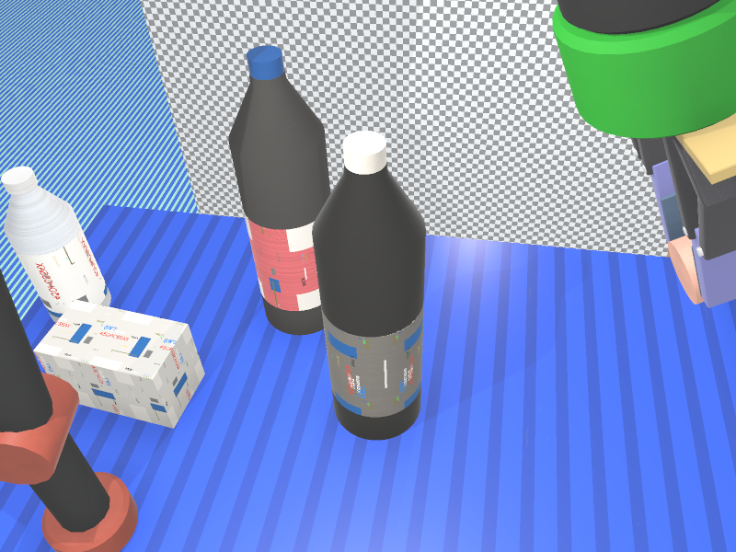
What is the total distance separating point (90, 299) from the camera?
768 millimetres

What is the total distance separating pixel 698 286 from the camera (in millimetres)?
364

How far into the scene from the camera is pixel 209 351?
0.747 m

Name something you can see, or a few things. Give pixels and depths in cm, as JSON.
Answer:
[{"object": "box", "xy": [123, 362], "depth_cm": 63.6}, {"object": "bottle", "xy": [372, 293], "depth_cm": 51.5}]

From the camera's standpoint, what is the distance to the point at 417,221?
0.514 meters

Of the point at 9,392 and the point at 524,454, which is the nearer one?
the point at 9,392

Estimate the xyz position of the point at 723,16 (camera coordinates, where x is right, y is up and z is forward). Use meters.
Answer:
(0.124, 0.090, 0.238)

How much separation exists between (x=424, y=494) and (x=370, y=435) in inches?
2.98

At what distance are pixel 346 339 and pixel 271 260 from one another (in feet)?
0.520

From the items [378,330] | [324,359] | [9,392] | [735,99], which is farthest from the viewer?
[324,359]

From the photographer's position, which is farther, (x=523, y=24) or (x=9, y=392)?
(x=523, y=24)

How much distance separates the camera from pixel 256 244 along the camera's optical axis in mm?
681

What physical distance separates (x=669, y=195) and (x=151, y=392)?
47.9 centimetres

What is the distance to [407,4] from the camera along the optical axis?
0.932m

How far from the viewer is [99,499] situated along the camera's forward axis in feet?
1.862

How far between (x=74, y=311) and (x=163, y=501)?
0.210 m

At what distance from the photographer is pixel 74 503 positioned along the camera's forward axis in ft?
1.779

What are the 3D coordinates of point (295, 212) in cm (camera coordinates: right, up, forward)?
(-6.7, 6.0, 63.7)
